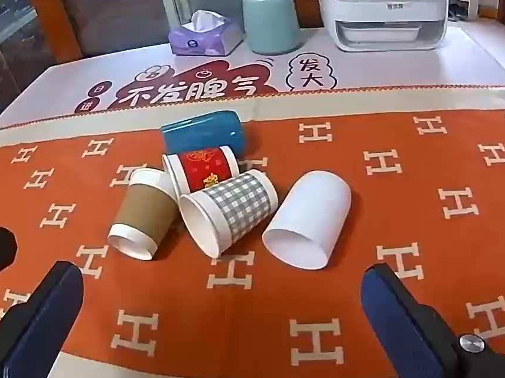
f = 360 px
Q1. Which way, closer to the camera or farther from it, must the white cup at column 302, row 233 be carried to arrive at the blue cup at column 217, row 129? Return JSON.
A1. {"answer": "farther"}

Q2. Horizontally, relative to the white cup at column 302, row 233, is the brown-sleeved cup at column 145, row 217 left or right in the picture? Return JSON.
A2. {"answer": "left"}

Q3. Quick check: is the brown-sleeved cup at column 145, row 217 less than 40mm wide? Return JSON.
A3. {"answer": false}

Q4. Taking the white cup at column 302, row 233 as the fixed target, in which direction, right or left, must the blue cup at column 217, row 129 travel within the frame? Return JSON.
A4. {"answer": "right"}

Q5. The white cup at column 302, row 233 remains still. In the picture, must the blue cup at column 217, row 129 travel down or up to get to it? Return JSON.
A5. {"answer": "down"}

